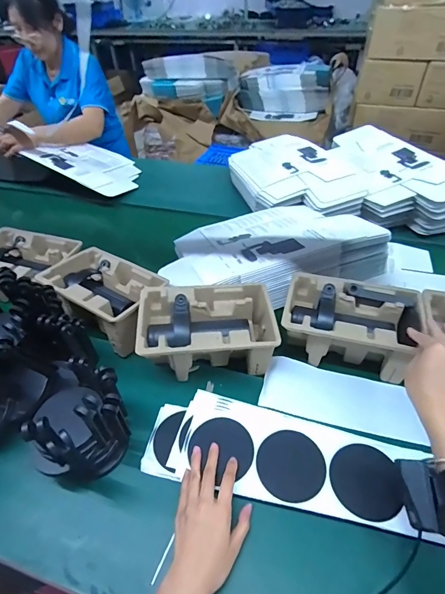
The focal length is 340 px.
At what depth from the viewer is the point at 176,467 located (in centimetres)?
49.1

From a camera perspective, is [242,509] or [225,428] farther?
[225,428]

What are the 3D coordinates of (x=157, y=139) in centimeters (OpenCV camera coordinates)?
(-38.1, -91.6, 200.8)

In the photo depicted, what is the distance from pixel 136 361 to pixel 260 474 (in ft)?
0.999

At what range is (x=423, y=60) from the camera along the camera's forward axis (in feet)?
4.731

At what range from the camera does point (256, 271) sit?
671 mm

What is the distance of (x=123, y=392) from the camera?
2.010 feet

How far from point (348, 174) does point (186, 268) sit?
0.564m

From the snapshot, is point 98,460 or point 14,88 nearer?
point 98,460

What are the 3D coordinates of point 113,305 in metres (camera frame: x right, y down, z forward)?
(-0.208, 0.016, 0.660)

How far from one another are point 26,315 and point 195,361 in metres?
0.288

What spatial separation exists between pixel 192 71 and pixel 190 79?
38mm

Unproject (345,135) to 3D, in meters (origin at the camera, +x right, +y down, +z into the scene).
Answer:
(0.425, -0.554, 1.186)

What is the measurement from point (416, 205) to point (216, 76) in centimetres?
151.8

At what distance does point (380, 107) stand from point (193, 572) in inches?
74.38

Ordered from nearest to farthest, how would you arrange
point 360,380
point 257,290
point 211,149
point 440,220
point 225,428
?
point 225,428 → point 360,380 → point 257,290 → point 440,220 → point 211,149

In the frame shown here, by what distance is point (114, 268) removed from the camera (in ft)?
2.320

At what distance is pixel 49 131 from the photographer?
4.043 feet

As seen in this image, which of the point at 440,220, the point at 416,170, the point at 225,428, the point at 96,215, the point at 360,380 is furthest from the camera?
the point at 96,215

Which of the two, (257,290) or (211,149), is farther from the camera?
(211,149)

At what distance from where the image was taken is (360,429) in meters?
0.515

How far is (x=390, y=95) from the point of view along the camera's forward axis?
157.7 cm

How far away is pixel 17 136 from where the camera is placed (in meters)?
1.160
